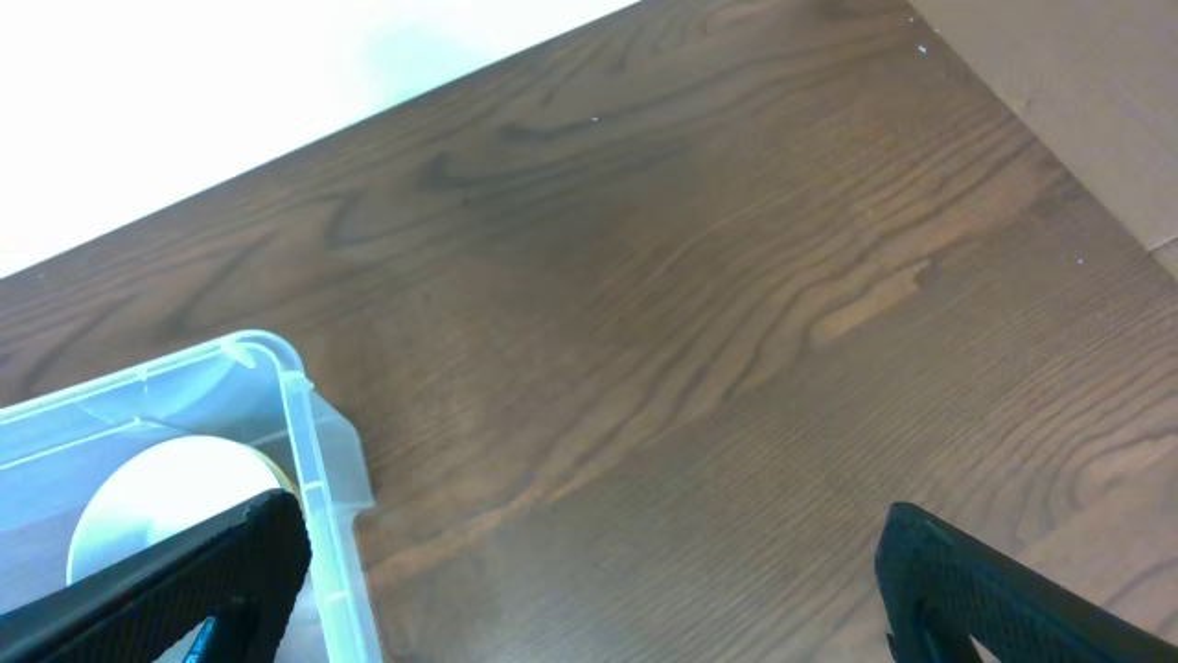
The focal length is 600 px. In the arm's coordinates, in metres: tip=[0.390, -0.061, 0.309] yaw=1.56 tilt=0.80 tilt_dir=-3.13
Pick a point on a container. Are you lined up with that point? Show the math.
Container: at (227, 389)
Going straight down, the gripper lands at: (597, 557)
Gap right in the image ≈ -0.200 m
Gap up in the image ≈ 0.083 m
Image right, in the arm's axes = (cos(yaw), sin(yaw)) = (cos(1.56), sin(1.56)) = (0.011, 1.000)
Image up, in the arm's axes = (-sin(yaw), cos(yaw)) = (-1.000, 0.011)
Move = gap right * image right + gap up * image up = -0.200 * (0.011, 1.000) + 0.083 * (-1.000, 0.011) = (-0.085, -0.199) m
Target = tip + move = (0.390, -0.061) + (-0.085, -0.199) = (0.305, -0.260) m
Distance to move = sqrt((-0.085)^2 + (-0.199)^2) = 0.216 m
Lined up (within 0.02 m)? 0.216 >= 0.02, so no
